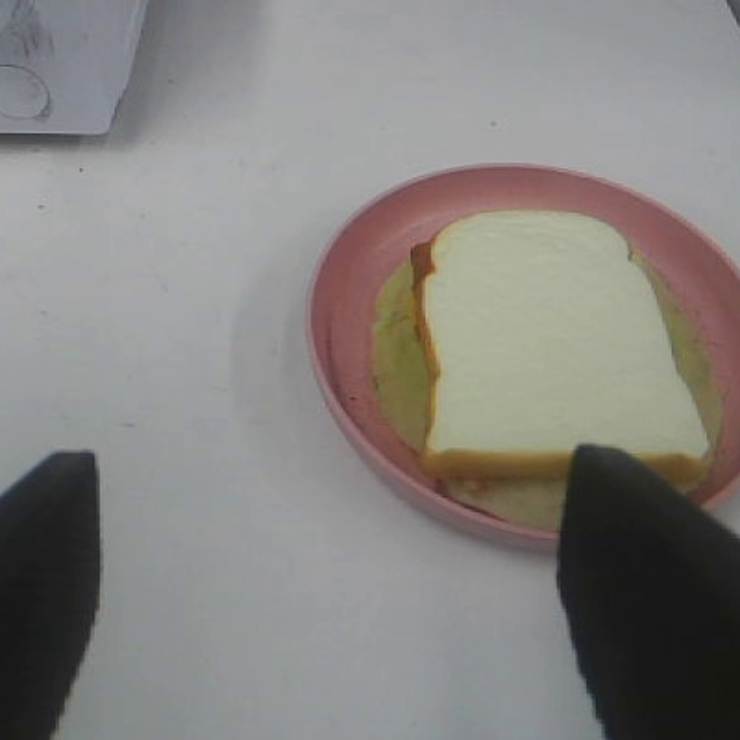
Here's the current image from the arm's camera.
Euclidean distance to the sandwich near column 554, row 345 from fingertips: 27.7 centimetres
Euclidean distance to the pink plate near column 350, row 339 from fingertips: 31.7 centimetres
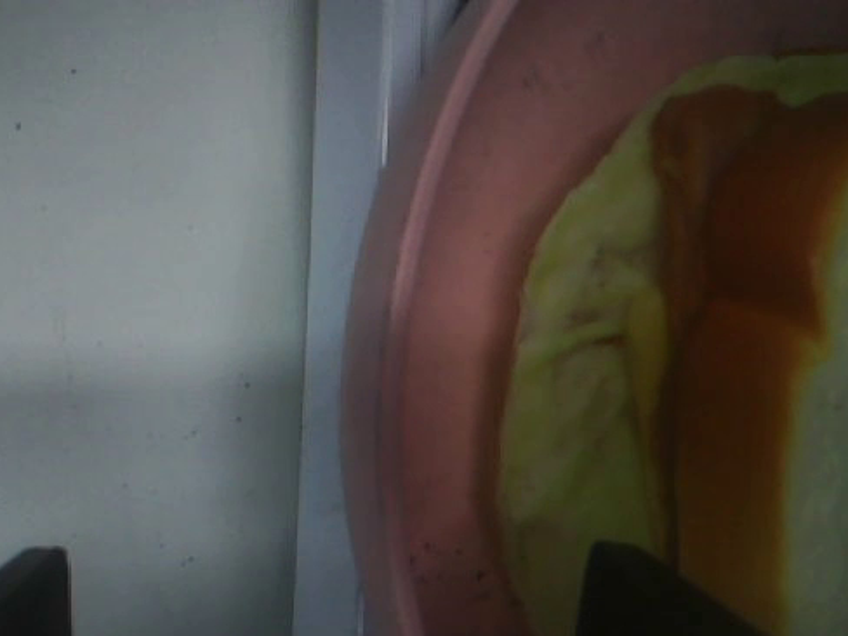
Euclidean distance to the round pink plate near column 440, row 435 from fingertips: 4.3 centimetres
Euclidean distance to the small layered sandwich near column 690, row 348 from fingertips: 8.2 centimetres
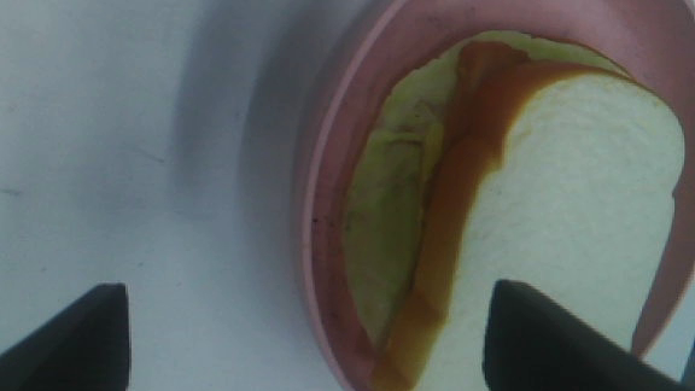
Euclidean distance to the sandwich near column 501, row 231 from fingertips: 10.9 centimetres
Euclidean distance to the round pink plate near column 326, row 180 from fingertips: 10.8 centimetres
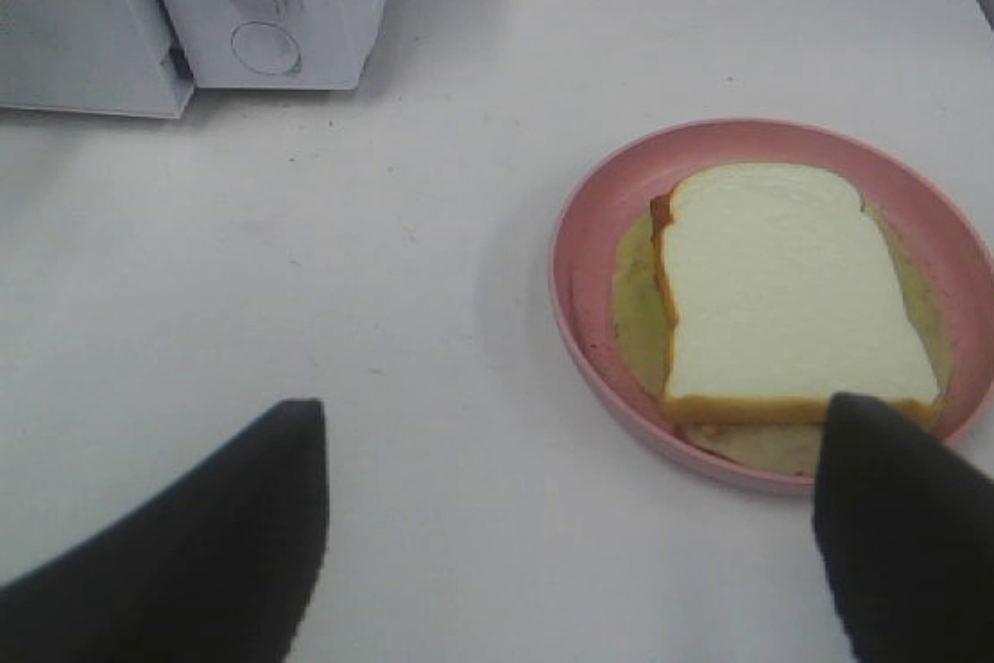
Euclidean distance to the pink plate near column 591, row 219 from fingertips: 33.6 centimetres
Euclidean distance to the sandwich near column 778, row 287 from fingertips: 27.7 centimetres
